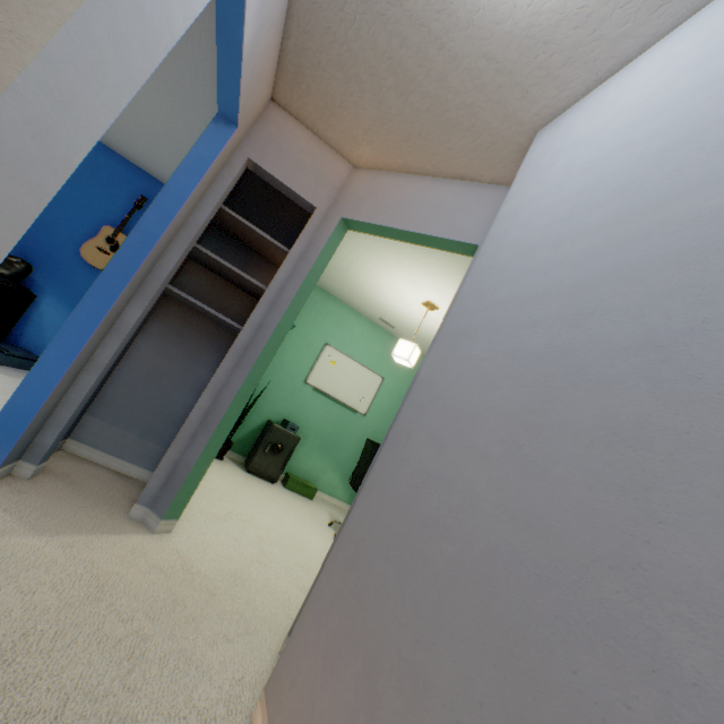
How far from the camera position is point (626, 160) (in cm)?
101

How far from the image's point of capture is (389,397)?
209 inches

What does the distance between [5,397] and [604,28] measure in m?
3.98

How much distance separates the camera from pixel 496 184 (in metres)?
2.01

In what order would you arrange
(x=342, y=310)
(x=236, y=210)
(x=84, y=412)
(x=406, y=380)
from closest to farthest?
(x=84, y=412) → (x=236, y=210) → (x=342, y=310) → (x=406, y=380)

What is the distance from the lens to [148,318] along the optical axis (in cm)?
249

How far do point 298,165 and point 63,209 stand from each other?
3312 millimetres

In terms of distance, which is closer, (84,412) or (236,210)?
(84,412)

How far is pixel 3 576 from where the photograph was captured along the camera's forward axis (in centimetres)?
119

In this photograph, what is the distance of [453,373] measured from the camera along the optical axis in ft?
3.93

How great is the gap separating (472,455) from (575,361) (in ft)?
1.08

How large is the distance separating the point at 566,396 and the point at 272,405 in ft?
14.0

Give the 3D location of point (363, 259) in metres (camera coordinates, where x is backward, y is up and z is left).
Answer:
(-3.60, 1.02, -0.02)

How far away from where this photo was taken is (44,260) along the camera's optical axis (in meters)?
3.88

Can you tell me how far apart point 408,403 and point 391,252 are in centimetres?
218

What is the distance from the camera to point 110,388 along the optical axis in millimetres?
2422

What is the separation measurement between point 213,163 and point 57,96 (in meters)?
1.26

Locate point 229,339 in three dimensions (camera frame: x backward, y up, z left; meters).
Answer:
(-2.69, 0.16, 0.99)

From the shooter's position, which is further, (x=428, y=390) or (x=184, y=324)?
(x=184, y=324)

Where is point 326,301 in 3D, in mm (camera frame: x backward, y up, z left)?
(-4988, 834, 491)

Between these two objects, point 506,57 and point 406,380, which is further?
point 406,380

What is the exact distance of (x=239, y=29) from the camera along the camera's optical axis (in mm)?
1419

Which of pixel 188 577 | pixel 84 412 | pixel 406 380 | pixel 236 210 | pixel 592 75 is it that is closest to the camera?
pixel 592 75
